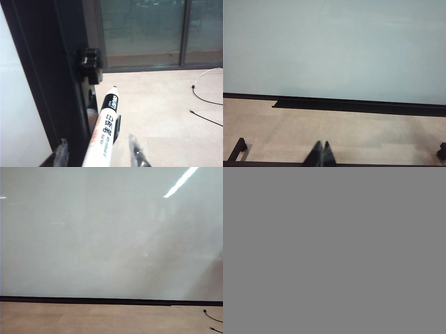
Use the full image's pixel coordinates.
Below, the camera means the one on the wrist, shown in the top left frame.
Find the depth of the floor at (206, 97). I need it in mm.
1637 millimetres

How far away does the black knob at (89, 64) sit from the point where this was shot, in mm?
88 millimetres

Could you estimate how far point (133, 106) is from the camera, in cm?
158 centimetres

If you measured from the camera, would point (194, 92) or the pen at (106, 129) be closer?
the pen at (106, 129)

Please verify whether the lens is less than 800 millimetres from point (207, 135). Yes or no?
no

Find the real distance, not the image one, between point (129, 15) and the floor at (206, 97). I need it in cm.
130 centimetres

